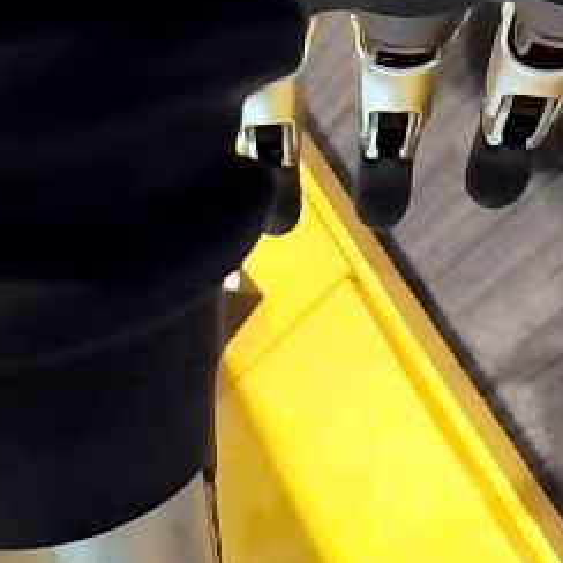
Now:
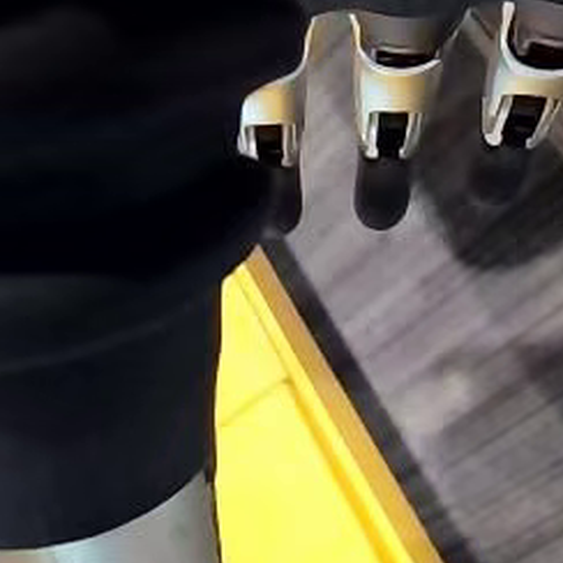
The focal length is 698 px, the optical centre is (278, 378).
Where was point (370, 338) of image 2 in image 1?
[436, 258]
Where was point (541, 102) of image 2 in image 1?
on the gripper
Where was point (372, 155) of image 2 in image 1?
on the gripper
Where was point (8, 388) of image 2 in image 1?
on the gripper
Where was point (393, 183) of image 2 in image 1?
on the gripper
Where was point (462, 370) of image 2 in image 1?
[537, 279]
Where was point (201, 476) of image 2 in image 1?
on the gripper
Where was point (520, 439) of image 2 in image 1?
out of view
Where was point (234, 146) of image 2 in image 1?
on the gripper
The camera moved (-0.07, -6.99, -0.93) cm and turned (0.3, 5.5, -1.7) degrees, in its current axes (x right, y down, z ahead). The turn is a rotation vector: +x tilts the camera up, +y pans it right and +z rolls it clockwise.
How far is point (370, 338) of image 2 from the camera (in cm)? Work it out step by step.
In image 1: (436, 258)
Lens distortion: small
Without the rotation = (436, 258) rotated by (-0.3, -5.5, 1.7) degrees = (370, 267)
Disparity in y = 267 - 338 = -71 px
Pixels from centre = 267 - 378 = -111 px
Depth = (focal length · move down - pixels from centre · move ahead) / disparity = (698 · (-6.99) - (-111) · (-0.93)) / (-71) = (-4879.02 - 103.23) / (-71) = -4982.25 / (-71) = 70.2 cm
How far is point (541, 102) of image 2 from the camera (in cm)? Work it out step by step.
In image 1: it moves with the camera, so can't triangulate
Estimated depth ≈ 15.7 cm
